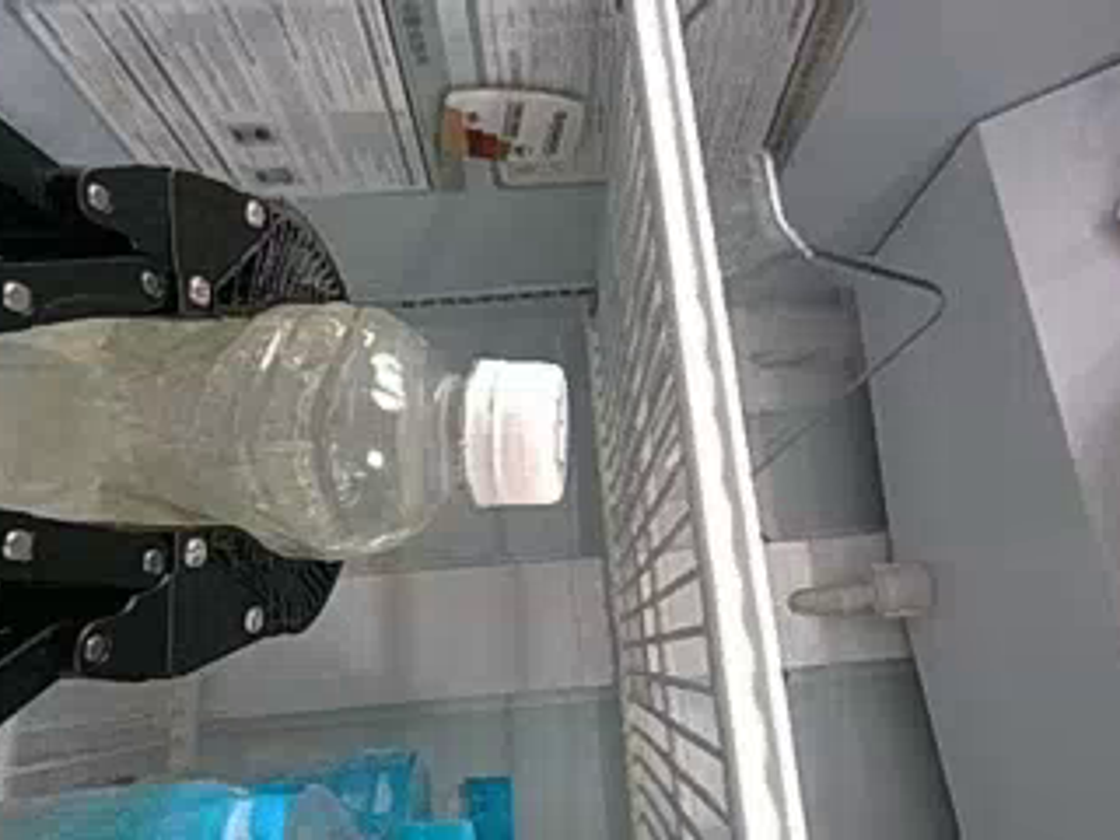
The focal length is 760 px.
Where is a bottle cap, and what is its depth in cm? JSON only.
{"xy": [519, 390], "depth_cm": 14.3}
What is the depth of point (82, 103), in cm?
34.0
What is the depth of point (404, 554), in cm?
52.5
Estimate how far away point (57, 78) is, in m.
0.33
